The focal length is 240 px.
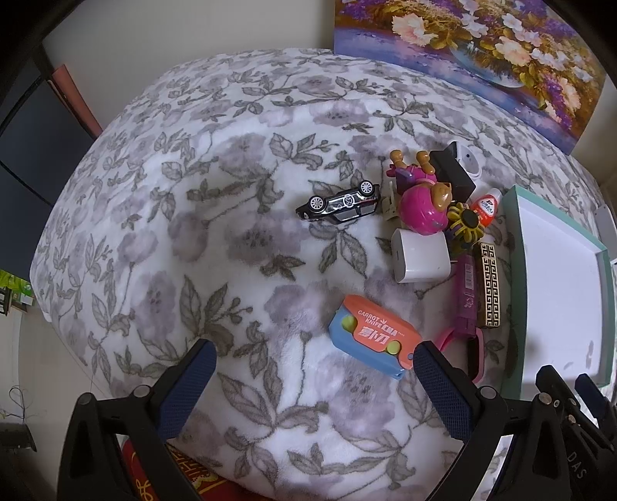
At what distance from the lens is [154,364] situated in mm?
176

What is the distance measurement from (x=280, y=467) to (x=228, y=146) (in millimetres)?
340

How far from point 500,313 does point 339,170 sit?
21.9 cm

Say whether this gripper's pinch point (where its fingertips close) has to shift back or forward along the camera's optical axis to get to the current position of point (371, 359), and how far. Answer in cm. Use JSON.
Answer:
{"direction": "forward", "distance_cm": 2.7}

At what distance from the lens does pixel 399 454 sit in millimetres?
144

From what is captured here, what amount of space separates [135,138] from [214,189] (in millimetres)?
267

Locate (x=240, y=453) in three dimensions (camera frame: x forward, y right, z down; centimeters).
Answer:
(14.9, -6.1, 15.4)

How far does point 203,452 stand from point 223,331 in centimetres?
11.8

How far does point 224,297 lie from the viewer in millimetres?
193

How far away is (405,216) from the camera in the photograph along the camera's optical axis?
158 mm

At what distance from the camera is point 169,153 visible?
25.5 centimetres

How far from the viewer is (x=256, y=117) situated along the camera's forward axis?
0.819ft

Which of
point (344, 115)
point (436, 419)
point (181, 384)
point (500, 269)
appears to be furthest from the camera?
point (344, 115)

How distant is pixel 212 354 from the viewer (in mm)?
99

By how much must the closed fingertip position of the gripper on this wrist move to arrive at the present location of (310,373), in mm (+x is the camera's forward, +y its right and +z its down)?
(41, -1, 44)

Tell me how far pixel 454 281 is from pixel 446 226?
0.06m

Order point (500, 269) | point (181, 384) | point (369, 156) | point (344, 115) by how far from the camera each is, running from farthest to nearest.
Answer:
point (344, 115) → point (369, 156) → point (500, 269) → point (181, 384)

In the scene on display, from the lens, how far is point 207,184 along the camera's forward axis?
0.23m

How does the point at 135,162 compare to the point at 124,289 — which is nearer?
the point at 124,289

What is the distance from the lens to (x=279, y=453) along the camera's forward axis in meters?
0.15

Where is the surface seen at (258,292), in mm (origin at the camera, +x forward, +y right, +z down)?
(193, -45, 18)

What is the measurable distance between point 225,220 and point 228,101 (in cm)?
23.6

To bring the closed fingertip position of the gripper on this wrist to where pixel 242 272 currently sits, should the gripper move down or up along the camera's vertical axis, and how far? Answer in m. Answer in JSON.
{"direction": "up", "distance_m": 0.034}

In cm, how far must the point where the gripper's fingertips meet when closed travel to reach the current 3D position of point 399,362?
7.3

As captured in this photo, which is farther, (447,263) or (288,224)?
(288,224)

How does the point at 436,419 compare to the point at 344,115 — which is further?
the point at 344,115

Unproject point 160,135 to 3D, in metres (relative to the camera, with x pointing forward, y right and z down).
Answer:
(0.276, -0.243, -0.217)
